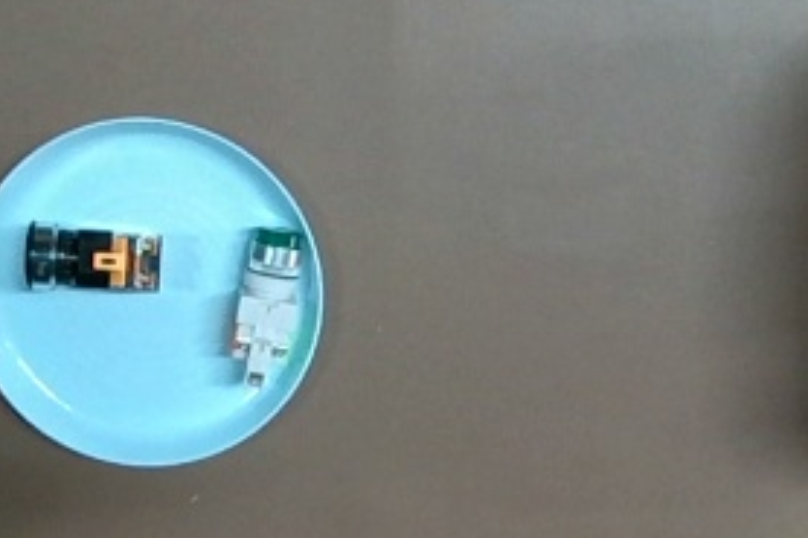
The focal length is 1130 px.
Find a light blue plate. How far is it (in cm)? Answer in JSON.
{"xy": [129, 376], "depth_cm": 60.7}
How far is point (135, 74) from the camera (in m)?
0.574
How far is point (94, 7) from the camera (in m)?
0.565
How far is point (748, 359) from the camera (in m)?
0.623
